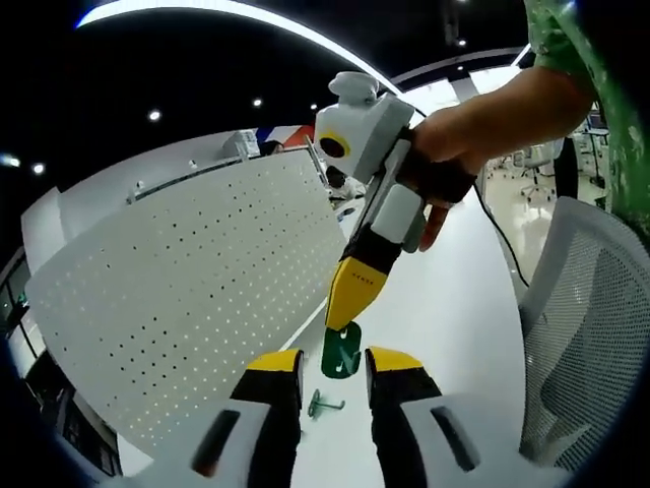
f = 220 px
(1) depth check: the spot at pixel (191,357) vs the spot at pixel (375,268), which is farther
Solution: The spot at pixel (191,357)
(2) Compare the depth of the spot at pixel (417,87) and the white pegboard located at (183,295); which is closer to the camera?
Solution: The white pegboard located at (183,295)
(3) Depth reading at the spot at pixel (364,135)?
Solution: 5.3 inches
